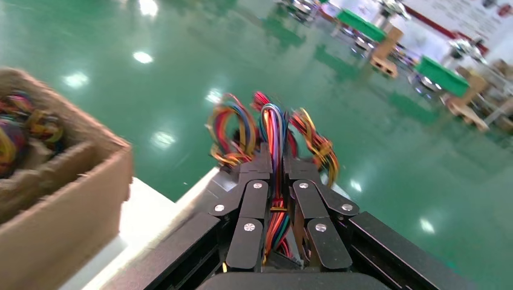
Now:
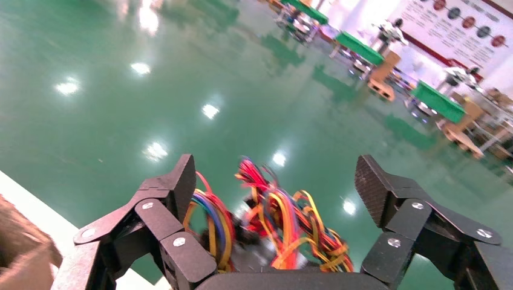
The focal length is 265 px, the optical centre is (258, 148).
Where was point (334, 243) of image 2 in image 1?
[322, 140]
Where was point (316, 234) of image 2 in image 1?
[310, 134]
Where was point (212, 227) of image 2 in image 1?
[242, 126]
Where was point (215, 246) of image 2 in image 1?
[243, 138]
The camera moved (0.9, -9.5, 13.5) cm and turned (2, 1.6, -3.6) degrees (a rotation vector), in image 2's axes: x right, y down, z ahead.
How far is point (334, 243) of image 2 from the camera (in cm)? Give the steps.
Match in image 1: (322, 140)
Lens distortion: small
Corrected for the turn = (322, 140) rotated by (-2, -1.6, 3.6) degrees = (314, 153)
Shift in y = 153 - 243 = -90 px
Pixels from centre = 153 - 148 = 5 px
Depth = (focal length * move down - pixels from centre * move ahead) / shift = (265 * (-9.5) - 5 * 13.5) / (-90) = (-2517.5 - 67.5) / (-90) = -2585 / (-90) = 28.7 cm
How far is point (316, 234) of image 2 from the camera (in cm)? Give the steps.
Match in image 1: (310, 134)
Lens distortion: small
Corrected for the turn = (310, 134) rotated by (-2, -1.6, 3.6) degrees = (303, 146)
Shift in y = 146 - 234 = -88 px
Pixels from centre = 146 - 148 = -2 px
Depth = (focal length * move down - pixels from centre * move ahead) / shift = (265 * (-9.5) - (-2) * 13.5) / (-88) = (-2517.5 - (-27)) / (-88) = -2490.5 / (-88) = 28.3 cm
